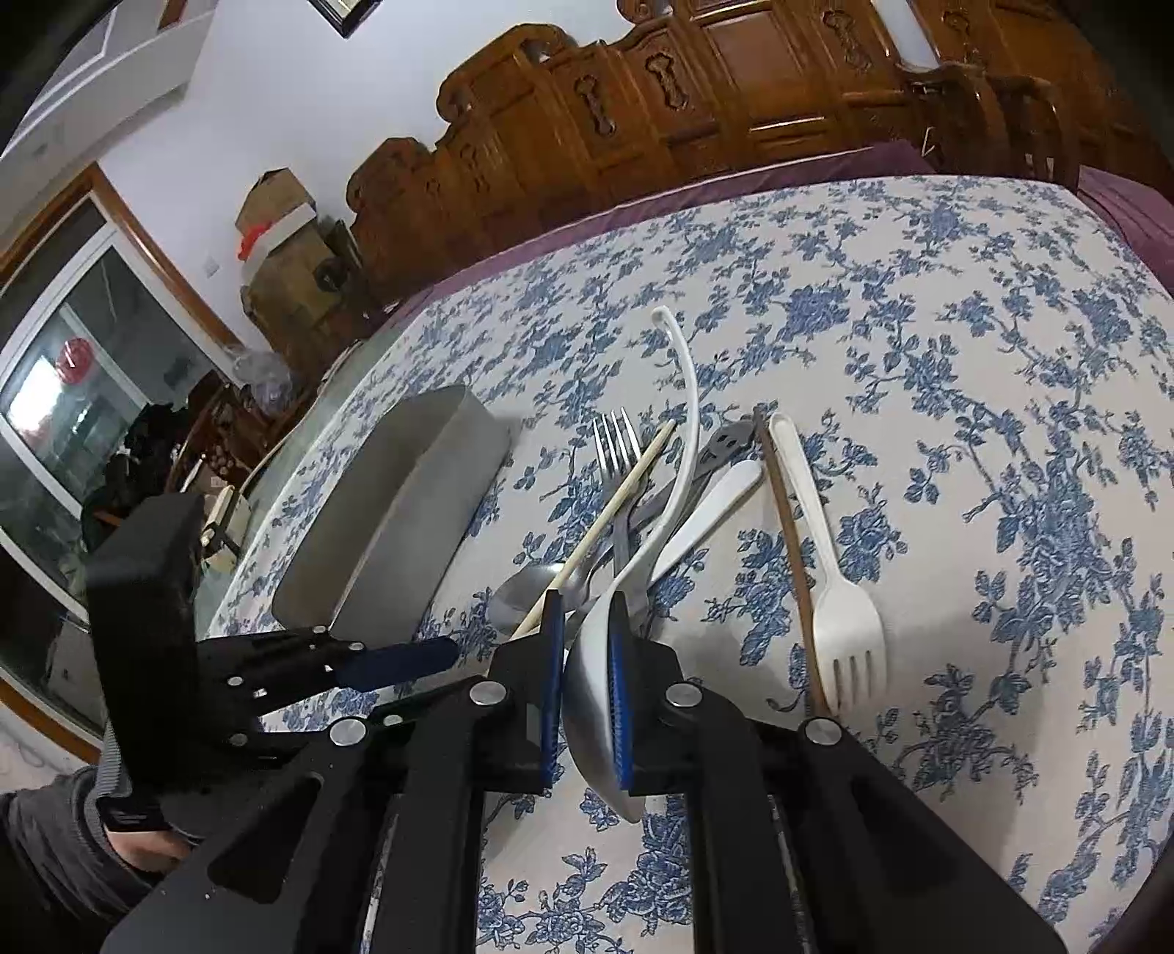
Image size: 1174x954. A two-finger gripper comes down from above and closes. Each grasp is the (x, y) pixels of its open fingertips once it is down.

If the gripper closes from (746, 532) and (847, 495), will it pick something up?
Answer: No

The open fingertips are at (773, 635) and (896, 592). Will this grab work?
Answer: Yes

